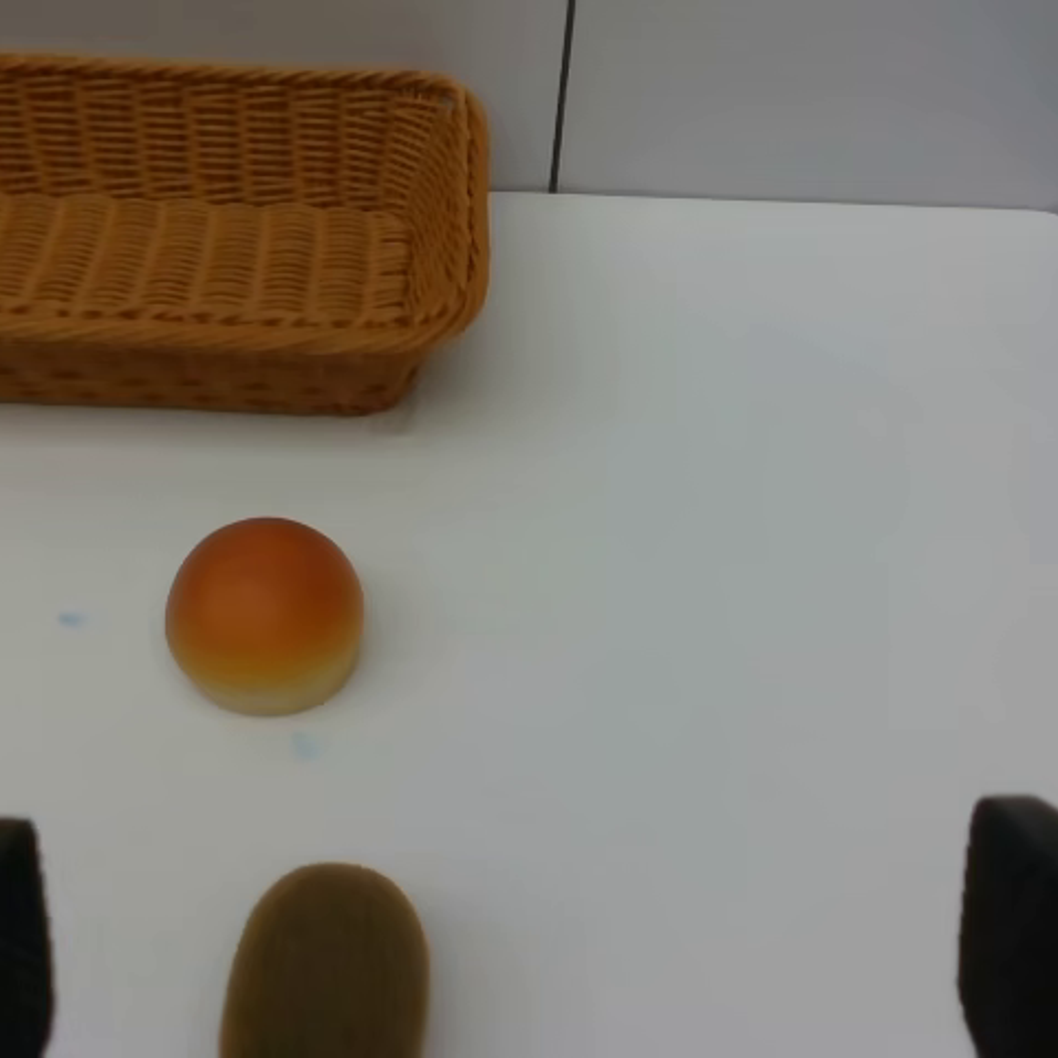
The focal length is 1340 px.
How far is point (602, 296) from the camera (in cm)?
61.1
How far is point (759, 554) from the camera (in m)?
0.509
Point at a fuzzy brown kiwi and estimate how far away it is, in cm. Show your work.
Location: (329, 975)
Edge pixels: (234, 961), (426, 961)
Size in the image = 426 - 234 = 192 px
True size ≈ 5.0 cm
Depth = focal length × true size / size in the image = 1340 × 5.0 / 192 = 34.9 cm
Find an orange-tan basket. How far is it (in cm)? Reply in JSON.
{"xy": [36, 230], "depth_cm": 62.0}
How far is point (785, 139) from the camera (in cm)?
63.5
